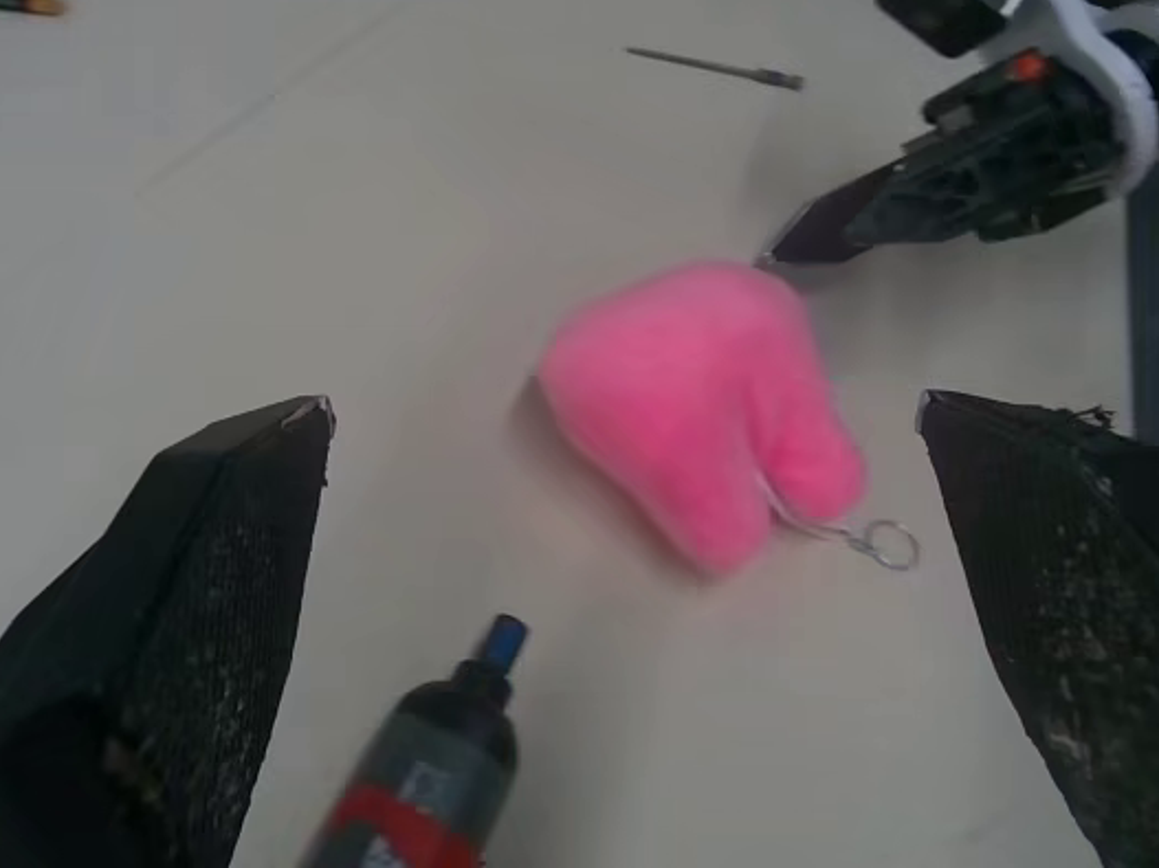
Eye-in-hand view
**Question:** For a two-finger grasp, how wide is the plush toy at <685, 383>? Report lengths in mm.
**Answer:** 76 mm.

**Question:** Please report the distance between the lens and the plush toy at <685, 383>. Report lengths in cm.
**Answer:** 24.3 cm.

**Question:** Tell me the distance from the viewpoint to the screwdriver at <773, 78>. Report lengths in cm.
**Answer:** 46.8 cm.

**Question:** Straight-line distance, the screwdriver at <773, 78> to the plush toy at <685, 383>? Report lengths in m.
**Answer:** 0.286 m.

